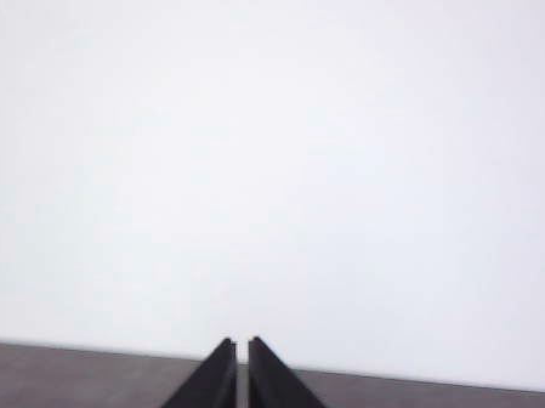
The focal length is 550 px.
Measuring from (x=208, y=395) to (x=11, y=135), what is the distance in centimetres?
73.8

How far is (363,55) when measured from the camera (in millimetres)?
690

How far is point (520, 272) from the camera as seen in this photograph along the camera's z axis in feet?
2.38

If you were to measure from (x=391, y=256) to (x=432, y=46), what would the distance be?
0.27 m

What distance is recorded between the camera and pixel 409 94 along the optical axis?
0.69 m

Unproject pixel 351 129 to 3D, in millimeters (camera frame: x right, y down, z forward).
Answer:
(99, -94, 706)

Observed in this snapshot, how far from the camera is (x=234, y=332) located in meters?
0.76

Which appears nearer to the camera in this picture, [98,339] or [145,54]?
[145,54]

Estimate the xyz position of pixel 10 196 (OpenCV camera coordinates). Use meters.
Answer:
(-0.364, -0.011, 0.747)

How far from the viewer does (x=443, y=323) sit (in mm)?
742

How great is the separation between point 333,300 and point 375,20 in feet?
1.18

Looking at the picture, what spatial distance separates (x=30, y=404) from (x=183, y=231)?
0.28 m

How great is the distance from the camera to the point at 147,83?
712 mm

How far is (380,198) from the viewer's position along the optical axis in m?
0.72

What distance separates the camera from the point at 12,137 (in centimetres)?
73.4

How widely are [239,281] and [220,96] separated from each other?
9.78 inches

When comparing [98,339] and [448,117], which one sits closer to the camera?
[448,117]

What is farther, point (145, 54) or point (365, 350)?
point (365, 350)

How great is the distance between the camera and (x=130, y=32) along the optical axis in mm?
702

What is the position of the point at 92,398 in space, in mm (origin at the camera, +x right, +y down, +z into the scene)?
(-216, 235, 646)

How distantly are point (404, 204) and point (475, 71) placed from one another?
7.08 inches
